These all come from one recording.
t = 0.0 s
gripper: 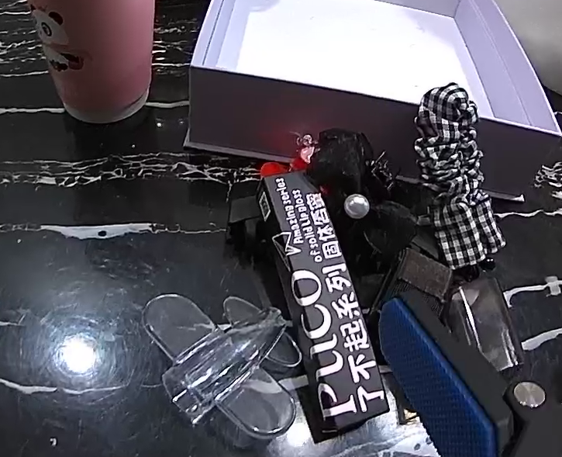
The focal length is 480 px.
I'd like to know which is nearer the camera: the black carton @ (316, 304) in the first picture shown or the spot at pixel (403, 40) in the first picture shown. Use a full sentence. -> Depth-wise, of the black carton @ (316, 304) in the first picture shown and the spot at pixel (403, 40) in the first picture shown, the nearer is the black carton @ (316, 304) in the first picture shown.
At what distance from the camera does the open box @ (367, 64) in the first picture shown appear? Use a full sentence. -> The depth of the open box @ (367, 64) in the first picture shown is 0.344 m.
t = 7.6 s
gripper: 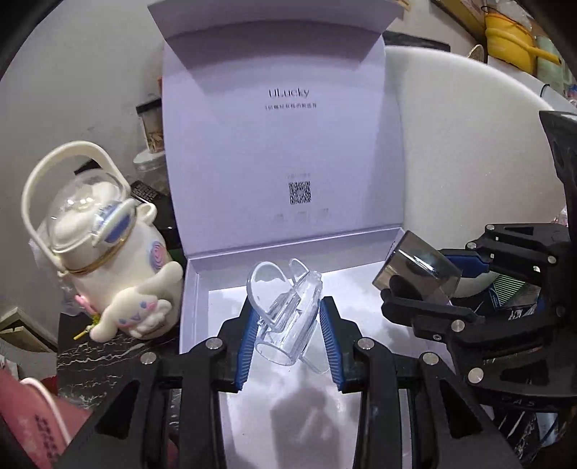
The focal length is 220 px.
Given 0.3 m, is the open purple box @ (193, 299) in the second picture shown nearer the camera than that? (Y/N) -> Y.
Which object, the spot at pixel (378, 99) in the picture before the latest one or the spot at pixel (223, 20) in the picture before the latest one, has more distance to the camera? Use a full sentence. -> Comparing the spot at pixel (223, 20) in the picture before the latest one and the spot at pixel (378, 99) in the picture before the latest one, the more distant object is the spot at pixel (223, 20) in the picture before the latest one.
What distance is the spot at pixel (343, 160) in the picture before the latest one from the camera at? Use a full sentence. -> The picture puts the spot at pixel (343, 160) in the picture before the latest one at a depth of 0.214 m.
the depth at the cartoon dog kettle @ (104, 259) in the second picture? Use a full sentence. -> Measured from the camera, the cartoon dog kettle @ (104, 259) in the second picture is 0.112 m away.
